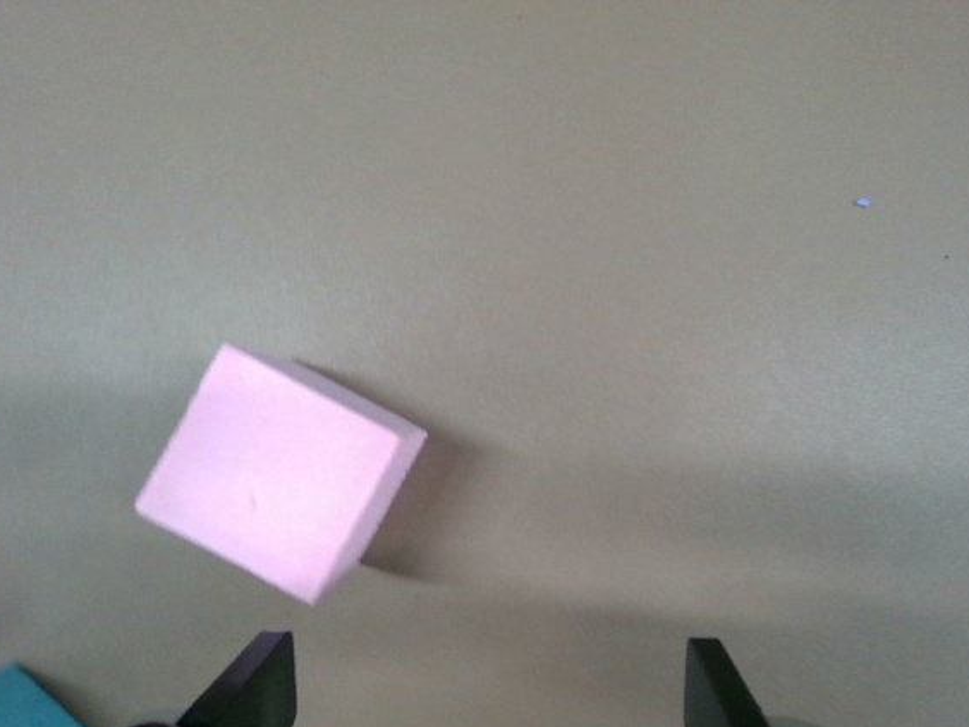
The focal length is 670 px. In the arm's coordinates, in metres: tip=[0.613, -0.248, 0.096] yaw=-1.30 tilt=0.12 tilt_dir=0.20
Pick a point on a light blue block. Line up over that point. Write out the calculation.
Light blue block: at (21, 714)
Spot straight below the gripper: (505, 584)
Offset right in the picture: about -0.183 m
Offset up in the picture: about -0.043 m
Picture right, in the arm's axes = (cos(yaw), sin(yaw)) = (cos(-1.30), sin(-1.30)) = (0.267, -0.964)
Picture up, in the arm's axes = (-sin(yaw), cos(yaw)) = (0.964, 0.267)
Move = offset right * picture right + offset up * picture up = -0.183 * (0.267, -0.964) + (-0.043) * (0.964, 0.267) = (-0.090, 0.165) m
Goal = tip + move = (0.613, -0.248) + (-0.090, 0.165) = (0.523, -0.083) m
Length of the move = sqrt((-0.090)^2 + 0.165^2) = 0.188 m
Already lined up (within 0.02 m)? 0.188 >= 0.02, so no
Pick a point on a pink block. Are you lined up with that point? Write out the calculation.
Pink block: at (280, 471)
Spot straight below the gripper: (505, 584)
Offset right in the picture: about -0.066 m
Offset up in the picture: about 0.050 m
Picture right, in the arm's axes = (cos(yaw), sin(yaw)) = (cos(-1.30), sin(-1.30)) = (0.267, -0.964)
Picture up, in the arm's axes = (-sin(yaw), cos(yaw)) = (0.964, 0.267)
Move = offset right * picture right + offset up * picture up = -0.066 * (0.267, -0.964) + 0.050 * (0.964, 0.267) = (0.031, 0.077) m
Goal = tip + move = (0.613, -0.248) + (0.031, 0.077) = (0.644, -0.171) m
Length of the move = sqrt(0.031^2 + 0.077^2) = 0.083 m
Lined up (within 0.02 m)? 0.083 >= 0.02, so no
